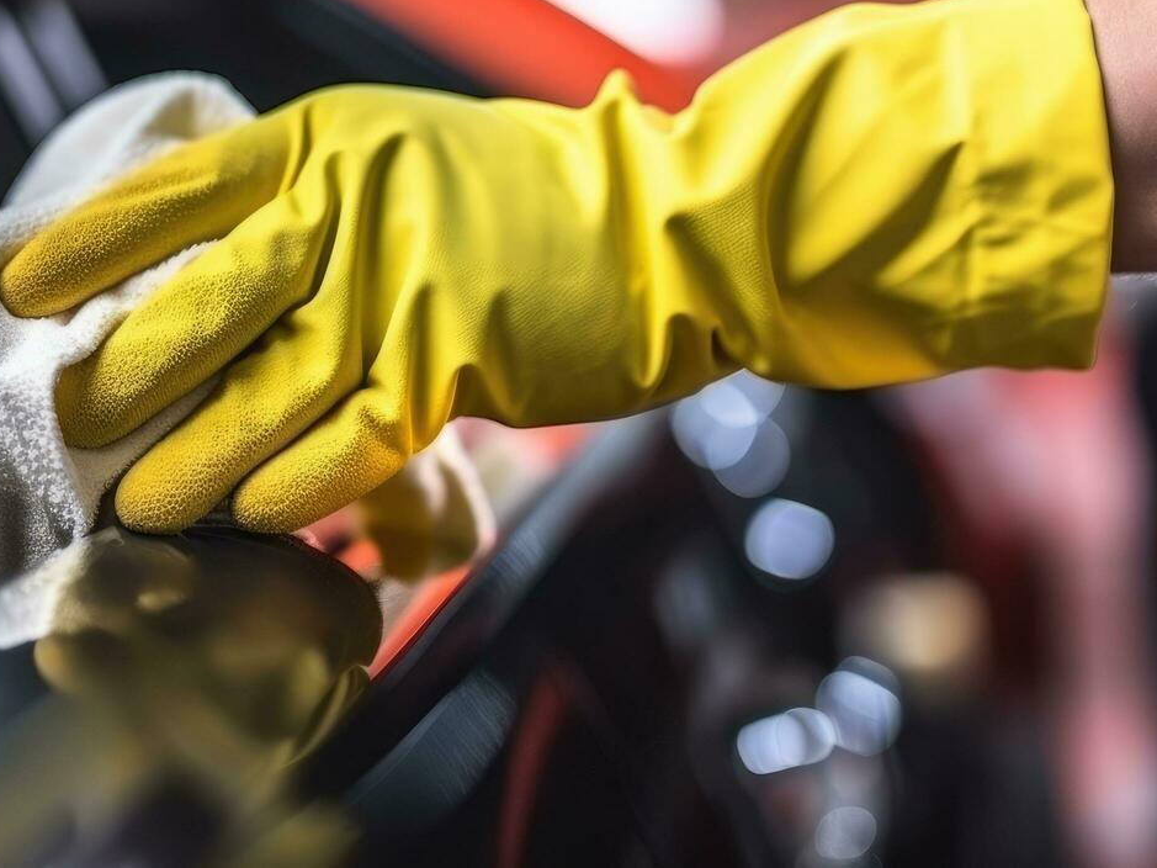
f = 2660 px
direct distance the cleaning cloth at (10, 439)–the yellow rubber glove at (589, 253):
16.8cm
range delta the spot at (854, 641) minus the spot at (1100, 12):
29.0cm
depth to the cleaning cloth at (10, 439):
61.0cm
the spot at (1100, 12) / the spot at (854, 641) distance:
36.2cm
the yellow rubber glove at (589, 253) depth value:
69.4cm
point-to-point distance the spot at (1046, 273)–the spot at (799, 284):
6.8cm
